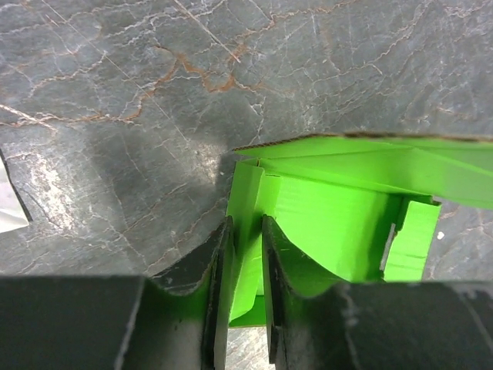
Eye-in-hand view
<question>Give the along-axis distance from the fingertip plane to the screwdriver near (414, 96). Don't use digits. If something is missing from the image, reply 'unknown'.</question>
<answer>unknown</answer>
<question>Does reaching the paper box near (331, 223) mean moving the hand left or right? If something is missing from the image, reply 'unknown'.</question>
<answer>Right</answer>
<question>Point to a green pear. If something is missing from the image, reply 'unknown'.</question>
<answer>unknown</answer>
